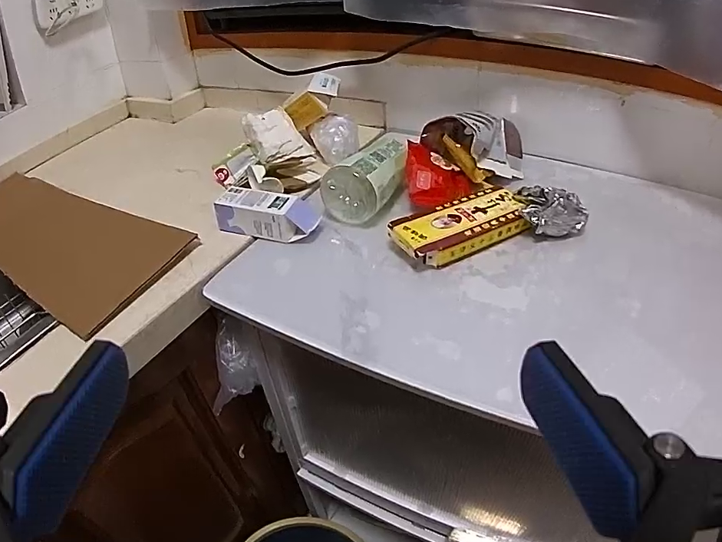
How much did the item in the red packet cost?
The photo can't tell us what it cost.
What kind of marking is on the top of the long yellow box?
Dark printed characters
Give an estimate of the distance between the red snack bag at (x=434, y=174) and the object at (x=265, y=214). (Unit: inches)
about 7in
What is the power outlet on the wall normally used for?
Plugging in electrical devices
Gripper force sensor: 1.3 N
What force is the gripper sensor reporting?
1.3 N
